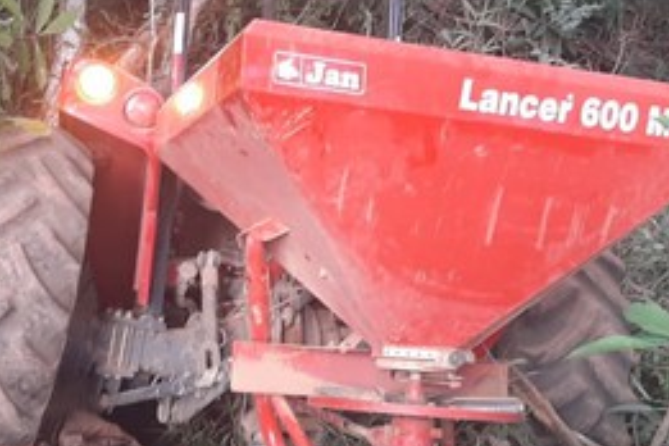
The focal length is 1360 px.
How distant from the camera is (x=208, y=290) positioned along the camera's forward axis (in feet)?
10.5

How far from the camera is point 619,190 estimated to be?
8.03 ft

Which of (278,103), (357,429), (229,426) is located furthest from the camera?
(229,426)

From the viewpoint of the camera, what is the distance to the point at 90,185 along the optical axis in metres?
3.23

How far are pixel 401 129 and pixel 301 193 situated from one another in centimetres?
21

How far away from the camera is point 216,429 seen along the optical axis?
3534 millimetres

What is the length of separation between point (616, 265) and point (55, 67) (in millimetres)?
1696

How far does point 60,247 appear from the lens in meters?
3.09

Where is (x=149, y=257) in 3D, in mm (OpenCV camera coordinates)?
(-441, 82, 3246)

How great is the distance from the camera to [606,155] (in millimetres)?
2394

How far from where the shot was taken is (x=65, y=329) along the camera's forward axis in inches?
119

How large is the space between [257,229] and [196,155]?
0.77 ft

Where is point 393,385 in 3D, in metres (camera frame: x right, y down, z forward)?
(0.12, 0.32, 2.71)

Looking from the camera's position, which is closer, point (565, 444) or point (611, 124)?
point (611, 124)

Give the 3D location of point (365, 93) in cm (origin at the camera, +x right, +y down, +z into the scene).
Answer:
(5, -21, 224)

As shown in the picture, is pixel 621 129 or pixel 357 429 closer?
pixel 621 129

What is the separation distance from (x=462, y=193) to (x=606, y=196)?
274mm

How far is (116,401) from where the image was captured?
10.9ft

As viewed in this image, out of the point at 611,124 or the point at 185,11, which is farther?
the point at 185,11

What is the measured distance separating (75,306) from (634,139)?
54.8 inches

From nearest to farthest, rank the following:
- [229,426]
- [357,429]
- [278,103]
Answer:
[278,103] < [357,429] < [229,426]

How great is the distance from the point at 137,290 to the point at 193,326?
162 mm

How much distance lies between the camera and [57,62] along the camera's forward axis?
12.8 feet
